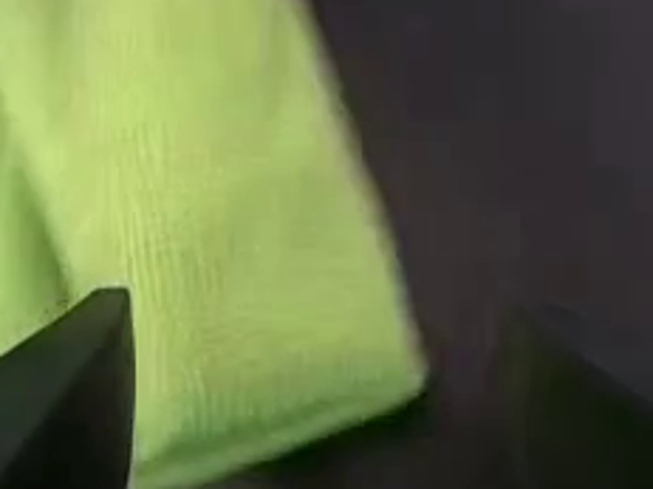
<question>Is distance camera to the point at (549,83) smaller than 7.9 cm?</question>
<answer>Nope.</answer>
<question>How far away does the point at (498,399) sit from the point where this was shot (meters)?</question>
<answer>0.170 m, roughly.</answer>
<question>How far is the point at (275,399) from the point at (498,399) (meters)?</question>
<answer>About 0.041 m.</answer>
